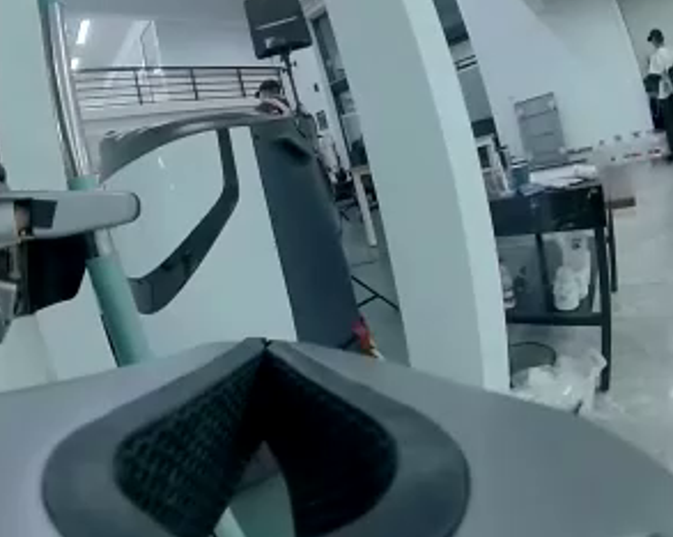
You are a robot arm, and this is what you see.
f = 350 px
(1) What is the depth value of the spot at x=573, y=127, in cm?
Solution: Somewhere near 470.1 centimeters.
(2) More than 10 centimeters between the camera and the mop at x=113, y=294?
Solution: Yes.
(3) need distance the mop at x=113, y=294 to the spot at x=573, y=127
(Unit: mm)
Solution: Close to 6257 millimeters.
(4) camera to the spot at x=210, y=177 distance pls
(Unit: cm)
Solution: The camera is 82.9 centimeters from the spot at x=210, y=177.
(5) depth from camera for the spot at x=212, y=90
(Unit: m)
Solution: Its depth is about 6.010 meters.
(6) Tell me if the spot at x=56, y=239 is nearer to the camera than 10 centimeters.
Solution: No.
